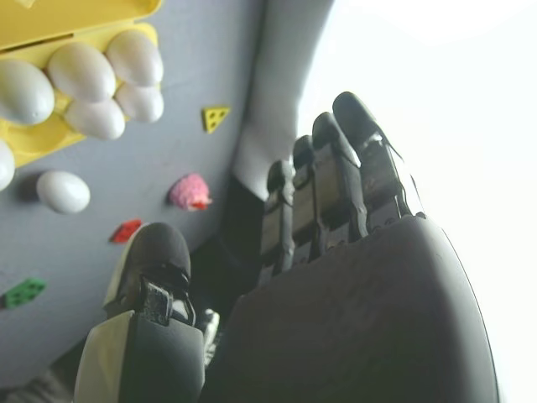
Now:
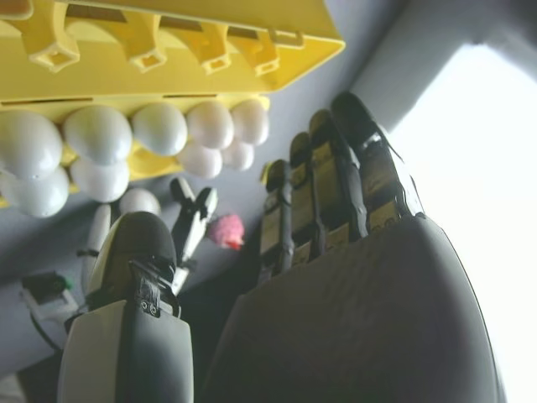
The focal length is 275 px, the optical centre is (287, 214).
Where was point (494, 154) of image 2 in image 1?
[440, 33]
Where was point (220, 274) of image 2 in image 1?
[210, 236]
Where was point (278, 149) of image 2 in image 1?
[210, 88]
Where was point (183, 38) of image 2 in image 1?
out of view
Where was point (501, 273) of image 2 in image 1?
[471, 169]
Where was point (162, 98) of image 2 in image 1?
[0, 56]
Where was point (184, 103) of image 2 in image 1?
[34, 54]
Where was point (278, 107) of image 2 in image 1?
[182, 35]
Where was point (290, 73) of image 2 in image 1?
out of view
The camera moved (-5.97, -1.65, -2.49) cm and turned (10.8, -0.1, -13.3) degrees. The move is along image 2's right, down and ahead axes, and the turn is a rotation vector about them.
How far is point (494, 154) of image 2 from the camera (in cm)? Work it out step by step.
Match in image 1: (440, 33)
Lens distortion: small
With the camera's turn undone = (440, 33) rotated by (-10.8, 0.1, 13.3) degrees = (456, 134)
Disparity in x = 456 - 494 = -38 px
Pixels from centre = 456 - 287 = 169 px
Depth = (focal length * move right - pixels from centre * move ahead) / disparity = (275 * (-5.97) - 169 * (-2.49)) / (-38) = (-1641.75 - (-420.81)) / (-38) = -1220.94 / (-38) = 32.1 cm
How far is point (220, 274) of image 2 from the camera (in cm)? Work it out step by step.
Match in image 1: (210, 236)
Lens distortion: small
With the camera's turn undone = (210, 236) rotated by (-10.8, 0.1, 13.3) degrees = (199, 270)
Disparity in x = 199 - 220 = -21 px
Pixels from centre = 199 - 287 = -88 px
Depth = (focal length * move right - pixels from centre * move ahead) / disparity = (275 * (-5.97) - (-88) * (-2.49)) / (-21) = (-1641.75 - 219.12) / (-21) = -1860.87 / (-21) = 88.6 cm
